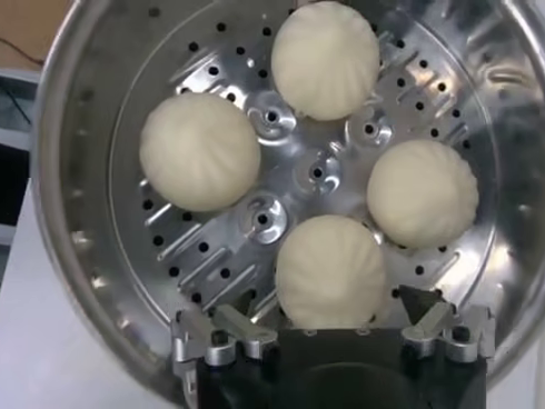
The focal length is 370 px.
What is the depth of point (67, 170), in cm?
18.8
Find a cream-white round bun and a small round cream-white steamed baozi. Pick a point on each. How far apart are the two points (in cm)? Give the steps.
Cream-white round bun: at (326, 47), depth ≈ 21.8 cm
Small round cream-white steamed baozi: at (328, 263), depth ≈ 21.1 cm
Difference across the image ≈ 12.8 cm
Depth difference = 21.8 - 21.1 = 0.7 cm
Straight-line distance = sqrt(difference across the image^2 + depth difference^2) = sqrt(12.8^2 + 0.7^2) = 12.8 cm
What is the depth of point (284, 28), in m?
0.23
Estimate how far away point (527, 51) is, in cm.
22.1
